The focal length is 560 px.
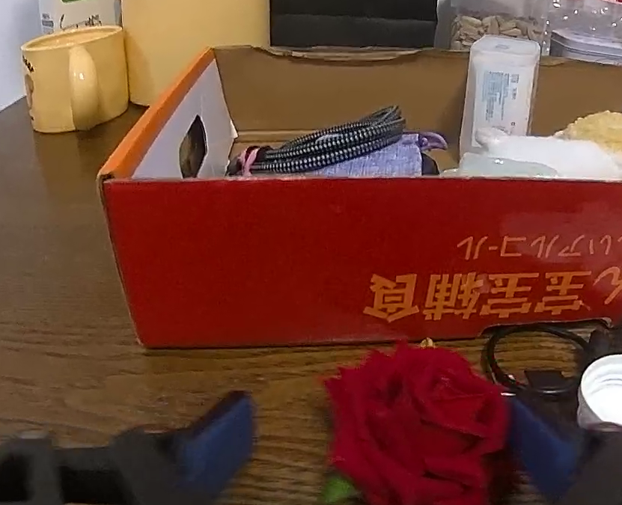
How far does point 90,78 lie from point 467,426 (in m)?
0.38

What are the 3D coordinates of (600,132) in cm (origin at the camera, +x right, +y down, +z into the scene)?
(15.3, -6.6, 26.5)

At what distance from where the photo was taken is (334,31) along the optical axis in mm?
563

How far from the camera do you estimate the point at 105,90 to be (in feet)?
1.46

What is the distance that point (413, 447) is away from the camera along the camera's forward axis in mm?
133

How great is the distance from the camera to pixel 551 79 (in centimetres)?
37.2

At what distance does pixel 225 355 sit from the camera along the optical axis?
0.21 m

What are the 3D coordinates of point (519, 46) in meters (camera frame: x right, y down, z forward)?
(0.132, -0.136, 0.329)

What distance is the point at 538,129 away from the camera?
393 mm

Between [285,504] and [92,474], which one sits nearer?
[92,474]

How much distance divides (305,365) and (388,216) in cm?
6.5

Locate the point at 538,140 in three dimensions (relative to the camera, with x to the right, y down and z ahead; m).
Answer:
(0.115, -0.058, 0.265)

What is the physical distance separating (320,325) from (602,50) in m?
0.51

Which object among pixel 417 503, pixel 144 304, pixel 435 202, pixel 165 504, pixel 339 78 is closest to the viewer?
pixel 165 504

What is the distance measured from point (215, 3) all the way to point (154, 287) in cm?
33.5

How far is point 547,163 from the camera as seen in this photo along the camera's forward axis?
9.88 inches

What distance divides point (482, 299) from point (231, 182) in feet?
0.32

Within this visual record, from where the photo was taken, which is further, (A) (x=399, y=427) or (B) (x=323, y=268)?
(B) (x=323, y=268)

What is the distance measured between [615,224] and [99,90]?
1.339 ft

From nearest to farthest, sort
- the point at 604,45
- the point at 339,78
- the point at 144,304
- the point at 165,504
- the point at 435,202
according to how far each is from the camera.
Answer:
1. the point at 165,504
2. the point at 435,202
3. the point at 144,304
4. the point at 339,78
5. the point at 604,45

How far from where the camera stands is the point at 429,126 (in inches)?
15.53

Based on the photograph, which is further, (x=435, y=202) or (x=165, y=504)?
(x=435, y=202)

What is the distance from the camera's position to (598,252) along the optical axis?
0.18 meters
